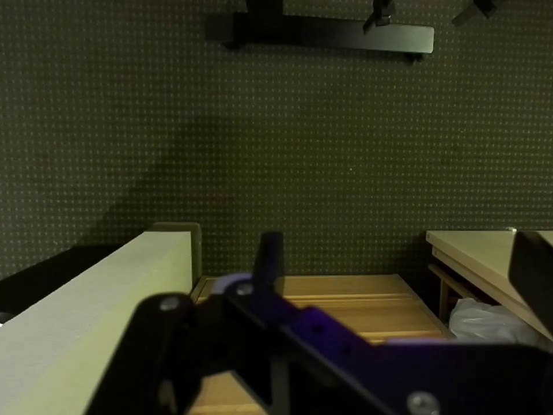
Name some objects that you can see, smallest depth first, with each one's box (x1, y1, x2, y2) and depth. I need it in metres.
1. white plastic bag: [449, 299, 552, 350]; 0.969 m
2. black metal stand base: [206, 12, 434, 61]; 1.194 m

